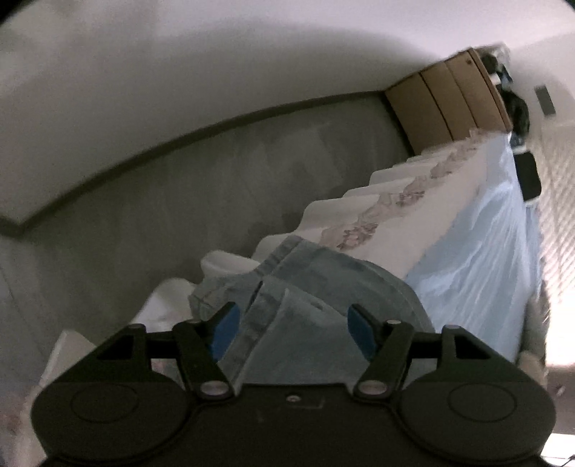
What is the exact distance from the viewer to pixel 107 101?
306 mm

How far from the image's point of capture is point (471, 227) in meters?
0.387

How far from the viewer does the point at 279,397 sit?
0.181 feet

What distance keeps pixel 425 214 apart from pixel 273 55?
0.424 m

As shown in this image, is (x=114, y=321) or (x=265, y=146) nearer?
(x=114, y=321)

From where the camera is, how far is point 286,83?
624mm

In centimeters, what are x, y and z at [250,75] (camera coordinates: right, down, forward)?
(-9.4, -36.9, 49.3)

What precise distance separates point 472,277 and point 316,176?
0.653m

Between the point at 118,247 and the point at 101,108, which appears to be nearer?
the point at 101,108

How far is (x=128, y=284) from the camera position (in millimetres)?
588

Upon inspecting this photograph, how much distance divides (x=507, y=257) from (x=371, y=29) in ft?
2.205

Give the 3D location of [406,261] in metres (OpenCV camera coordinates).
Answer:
(0.143, 0.022, 0.316)

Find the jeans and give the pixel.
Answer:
[316,287]

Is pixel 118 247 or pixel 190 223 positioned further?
pixel 190 223

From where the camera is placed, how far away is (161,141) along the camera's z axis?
58.6 centimetres

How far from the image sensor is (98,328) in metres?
0.530

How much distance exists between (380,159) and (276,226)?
2.033 feet

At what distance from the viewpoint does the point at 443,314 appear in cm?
31.4
